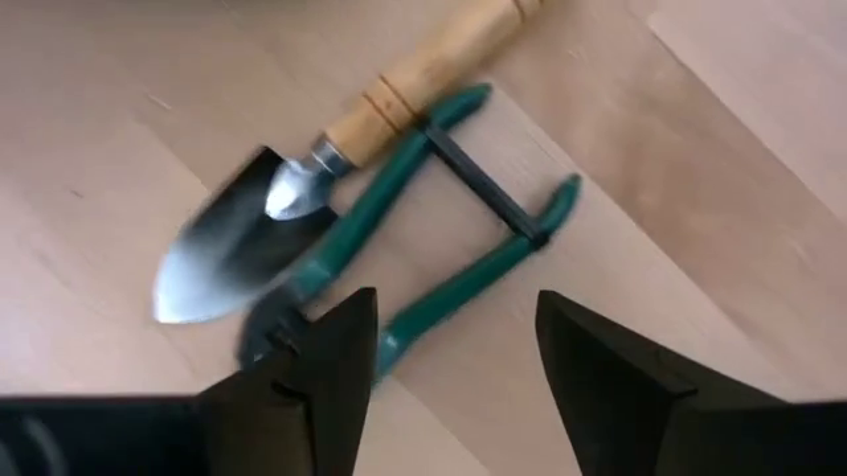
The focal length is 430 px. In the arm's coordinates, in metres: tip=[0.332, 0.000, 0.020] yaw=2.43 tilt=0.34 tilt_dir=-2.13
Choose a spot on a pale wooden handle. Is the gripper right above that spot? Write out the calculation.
Pale wooden handle: pixel (421, 77)
Where the gripper would land: (460, 295)
Gap right in the image ≈ -0.012 m
Gap up in the image ≈ 0.066 m
Image right, in the arm's axes = (cos(yaw), sin(yaw)) = (cos(2.43), sin(2.43)) = (-0.757, 0.653)
Image up, in the arm's axes = (-sin(yaw), cos(yaw)) = (-0.653, -0.757)
Move = gap right × image right + gap up × image up = -0.012 × (-0.757, 0.653) + 0.066 × (-0.653, -0.757) = (-0.034, -0.058) m
New position = tip + move = (0.332, 0.000) + (-0.034, -0.058) = (0.298, -0.058) m
Distance to move = √((-0.034)² + (-0.058)²) = 0.067 m
Lined up (within 0.02 m)? 0.067 ≥ 0.02, so no
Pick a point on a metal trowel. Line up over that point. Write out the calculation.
Metal trowel: pixel (266, 217)
Where the gripper would land: (460, 295)
Gap right in the image ≈ -0.063 m
Gap up in the image ≈ 0.024 m
Image right, in the arm's axes = (cos(yaw), sin(yaw)) = (cos(2.43), sin(2.43)) = (-0.757, 0.653)
Image up, in the arm's axes = (-sin(yaw), cos(yaw)) = (-0.653, -0.757)
Move = gap right × image right + gap up × image up = -0.063 × (-0.757, 0.653) + 0.024 × (-0.653, -0.757) = (0.032, -0.059) m
New position = tip + move = (0.332, 0.000) + (0.032, -0.059) = (0.364, -0.059) m
Distance to move = √(0.032² + (-0.059)²) = 0.067 m
Lined up before the move (within 0.02 m)? 0.067 ≥ 0.02, so no
